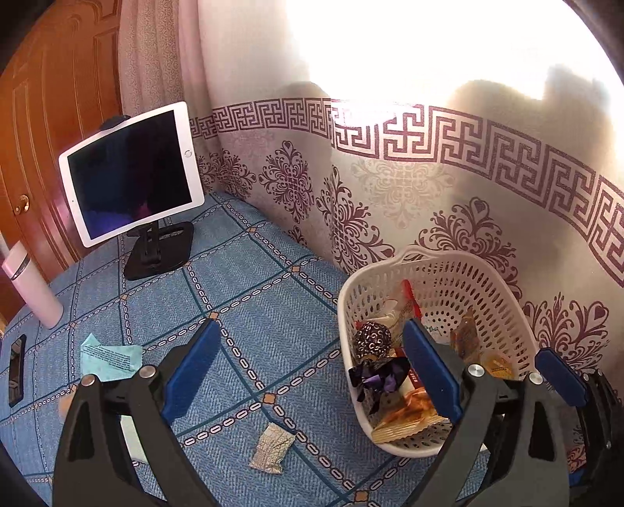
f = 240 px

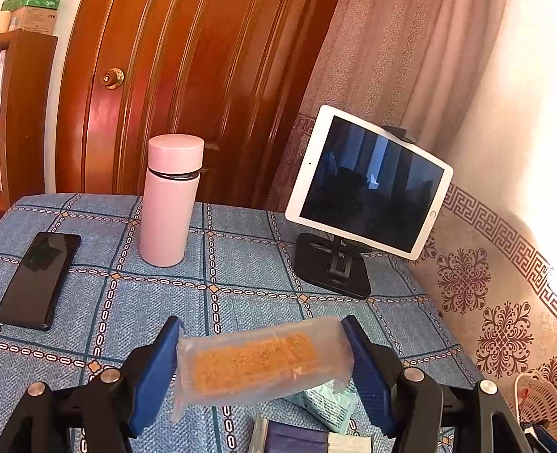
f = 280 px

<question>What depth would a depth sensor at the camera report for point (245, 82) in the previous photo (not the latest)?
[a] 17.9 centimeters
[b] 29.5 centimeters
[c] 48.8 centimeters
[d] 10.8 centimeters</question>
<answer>b</answer>
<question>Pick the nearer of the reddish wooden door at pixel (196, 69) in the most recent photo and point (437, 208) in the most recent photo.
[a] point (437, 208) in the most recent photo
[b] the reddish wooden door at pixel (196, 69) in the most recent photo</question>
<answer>a</answer>
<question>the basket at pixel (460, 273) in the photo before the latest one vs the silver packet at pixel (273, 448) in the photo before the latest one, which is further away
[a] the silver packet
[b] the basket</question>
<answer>b</answer>
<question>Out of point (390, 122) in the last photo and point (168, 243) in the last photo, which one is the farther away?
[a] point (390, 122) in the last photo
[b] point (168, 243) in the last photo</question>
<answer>a</answer>
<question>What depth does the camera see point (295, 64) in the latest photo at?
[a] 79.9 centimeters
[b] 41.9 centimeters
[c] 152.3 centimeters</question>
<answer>a</answer>
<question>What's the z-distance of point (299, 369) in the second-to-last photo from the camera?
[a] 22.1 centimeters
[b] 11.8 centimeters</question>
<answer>a</answer>
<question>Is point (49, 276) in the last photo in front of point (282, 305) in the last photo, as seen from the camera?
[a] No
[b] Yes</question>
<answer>b</answer>
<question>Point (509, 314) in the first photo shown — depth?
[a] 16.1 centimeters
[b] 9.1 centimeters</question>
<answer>a</answer>
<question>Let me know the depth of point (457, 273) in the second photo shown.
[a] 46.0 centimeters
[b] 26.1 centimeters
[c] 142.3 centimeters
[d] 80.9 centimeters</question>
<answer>a</answer>
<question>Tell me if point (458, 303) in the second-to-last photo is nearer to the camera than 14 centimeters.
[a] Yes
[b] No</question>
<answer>b</answer>
